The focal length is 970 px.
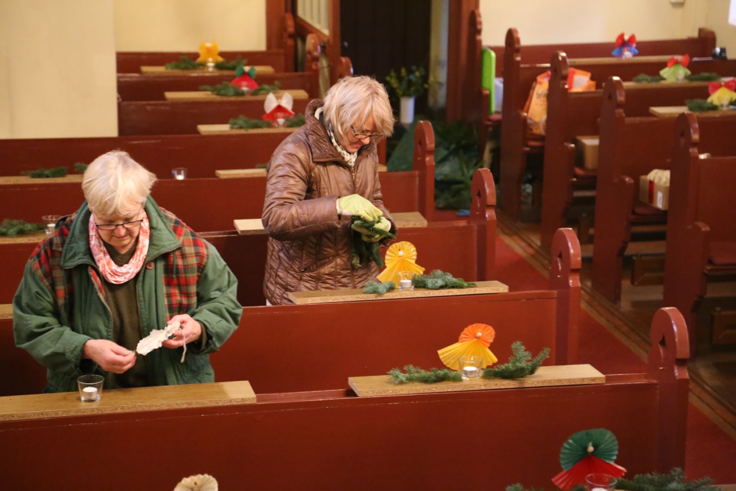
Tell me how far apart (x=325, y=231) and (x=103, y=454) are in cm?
108

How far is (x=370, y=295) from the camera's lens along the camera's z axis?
335cm

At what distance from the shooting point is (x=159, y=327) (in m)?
2.44

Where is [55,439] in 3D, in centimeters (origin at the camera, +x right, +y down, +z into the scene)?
(-76, 47, 236)

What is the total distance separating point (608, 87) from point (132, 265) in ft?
13.3

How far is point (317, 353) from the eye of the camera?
335 centimetres

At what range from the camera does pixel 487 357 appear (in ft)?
8.97

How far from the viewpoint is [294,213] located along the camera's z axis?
311 centimetres

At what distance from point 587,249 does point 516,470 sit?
4.36m

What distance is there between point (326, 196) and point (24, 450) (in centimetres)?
129

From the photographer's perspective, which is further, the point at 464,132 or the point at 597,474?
the point at 464,132

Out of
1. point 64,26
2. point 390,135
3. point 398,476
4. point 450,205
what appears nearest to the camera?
point 398,476

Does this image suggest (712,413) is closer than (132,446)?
No

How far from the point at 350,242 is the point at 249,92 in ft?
11.2

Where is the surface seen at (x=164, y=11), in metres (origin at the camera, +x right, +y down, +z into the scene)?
(-1.86, -2.14, 8.86)

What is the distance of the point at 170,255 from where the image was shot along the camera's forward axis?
2.45 m

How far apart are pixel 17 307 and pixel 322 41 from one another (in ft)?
20.4

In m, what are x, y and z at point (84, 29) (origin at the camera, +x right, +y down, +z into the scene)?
(-1.61, -1.23, 5.51)

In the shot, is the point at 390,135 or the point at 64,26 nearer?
the point at 390,135

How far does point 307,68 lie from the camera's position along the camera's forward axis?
24.6ft

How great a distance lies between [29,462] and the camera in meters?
2.36

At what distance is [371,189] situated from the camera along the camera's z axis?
11.0ft

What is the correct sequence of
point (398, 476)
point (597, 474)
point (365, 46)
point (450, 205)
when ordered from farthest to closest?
point (365, 46) → point (450, 205) → point (398, 476) → point (597, 474)
